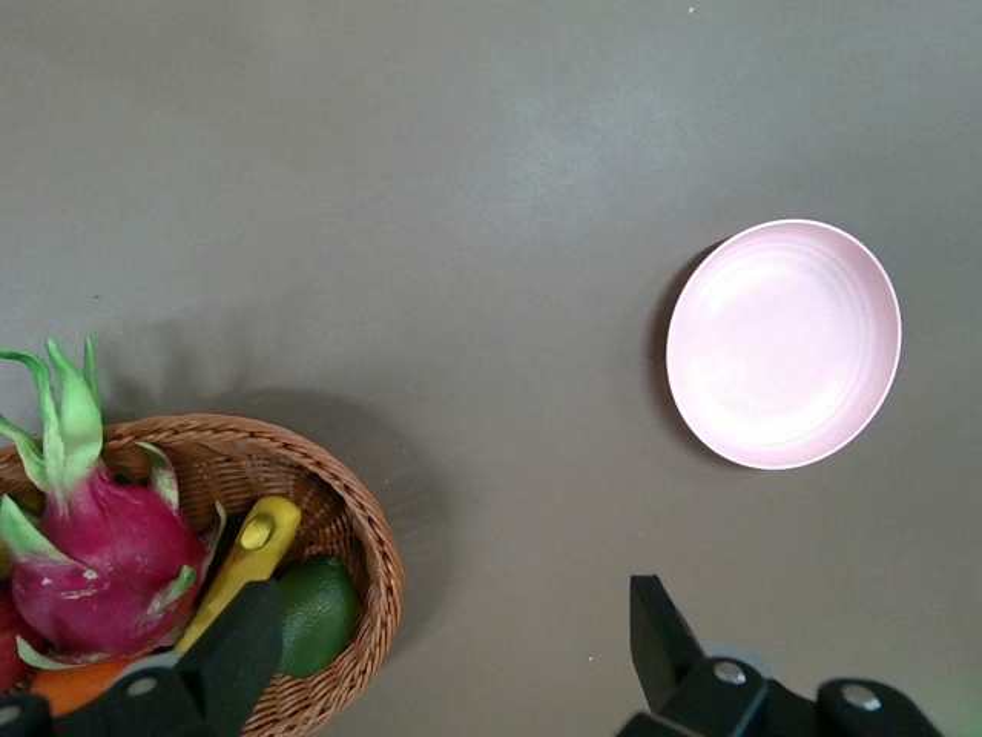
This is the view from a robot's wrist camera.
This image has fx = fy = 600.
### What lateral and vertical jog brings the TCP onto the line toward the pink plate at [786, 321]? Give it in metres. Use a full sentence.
In the plane perpendicular to the gripper's axis, the tool must move to align with the pink plate by 0.249m to the right and 0.063m up.

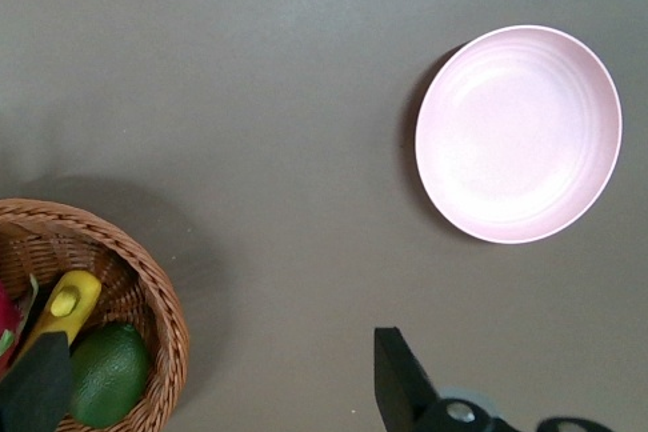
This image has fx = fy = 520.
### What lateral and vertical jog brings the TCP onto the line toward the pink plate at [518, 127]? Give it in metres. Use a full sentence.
In the plane perpendicular to the gripper's axis, the tool must move to align with the pink plate by 0.257m to the right and 0.044m up.

